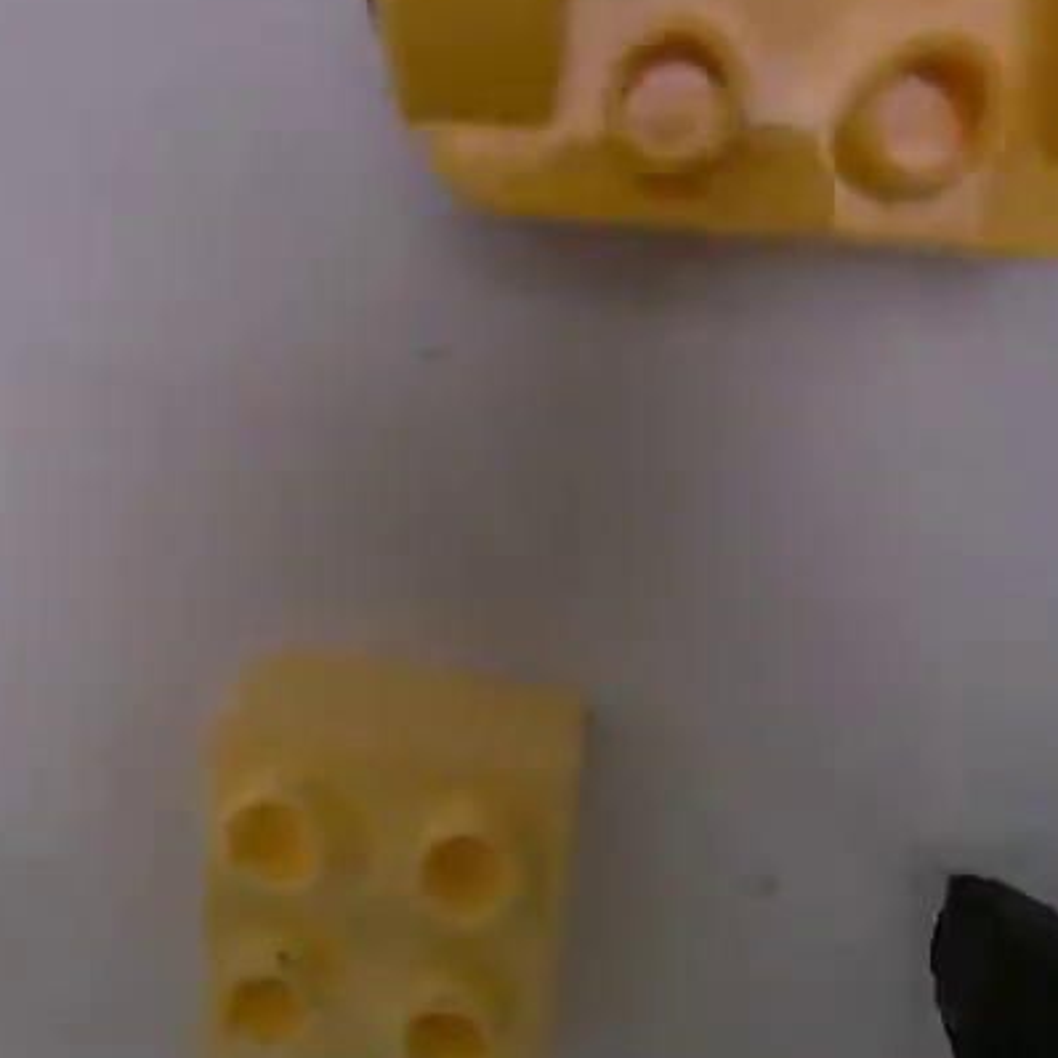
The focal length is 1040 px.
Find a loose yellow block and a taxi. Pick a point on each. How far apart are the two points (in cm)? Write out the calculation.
Loose yellow block: pixel (397, 945), depth ≈ 8.9 cm
Taxi: pixel (785, 182), depth ≈ 7.1 cm
Offset across the image ≈ 6.5 cm
Depth offset = 8.9 − 7.1 = 1.8 cm
Distance = √(offset across the image² + depth offset²) = √(6.5² + 1.8²) = 6.7 cm
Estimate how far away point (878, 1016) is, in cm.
10.7
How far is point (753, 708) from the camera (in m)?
0.10
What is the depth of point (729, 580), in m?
0.10
